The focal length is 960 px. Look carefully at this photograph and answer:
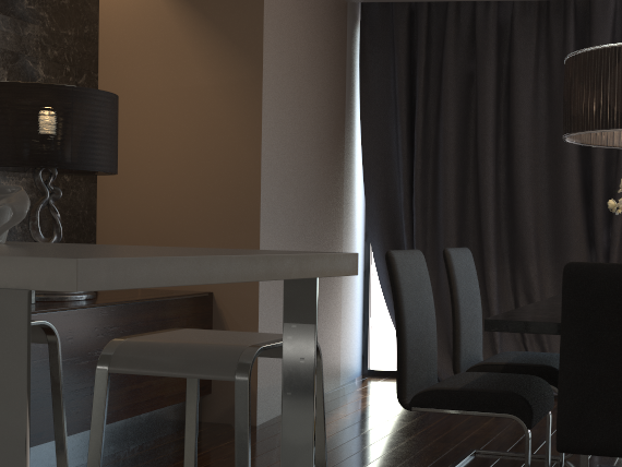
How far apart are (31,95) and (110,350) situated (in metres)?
2.52

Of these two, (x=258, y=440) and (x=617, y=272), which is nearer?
(x=617, y=272)

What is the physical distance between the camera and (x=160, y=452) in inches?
179

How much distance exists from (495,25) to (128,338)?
465cm

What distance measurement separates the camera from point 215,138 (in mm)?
5208

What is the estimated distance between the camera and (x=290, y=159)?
18.0 feet

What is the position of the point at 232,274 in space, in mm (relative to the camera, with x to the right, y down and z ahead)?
(-113, 61, 1476)

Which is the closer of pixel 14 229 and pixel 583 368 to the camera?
pixel 583 368

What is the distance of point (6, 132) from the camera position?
4379 mm

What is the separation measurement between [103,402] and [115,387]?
2470 millimetres

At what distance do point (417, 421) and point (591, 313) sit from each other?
268cm

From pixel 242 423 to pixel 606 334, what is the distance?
1.16m

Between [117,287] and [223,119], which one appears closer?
[117,287]

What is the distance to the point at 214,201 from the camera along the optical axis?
521 cm

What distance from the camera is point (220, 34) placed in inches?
205

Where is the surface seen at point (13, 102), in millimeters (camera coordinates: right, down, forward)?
(-1217, -548, 4366)

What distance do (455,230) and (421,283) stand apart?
2.66m

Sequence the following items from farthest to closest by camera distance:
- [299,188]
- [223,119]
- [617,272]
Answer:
[299,188] > [223,119] > [617,272]

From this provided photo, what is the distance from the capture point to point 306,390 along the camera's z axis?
1.79 m

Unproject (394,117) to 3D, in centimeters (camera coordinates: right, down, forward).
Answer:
(57, -79, 658)

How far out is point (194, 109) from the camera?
5.26 meters

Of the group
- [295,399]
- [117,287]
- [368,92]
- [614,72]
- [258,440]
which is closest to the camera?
[117,287]

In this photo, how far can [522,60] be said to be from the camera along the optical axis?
20.2ft
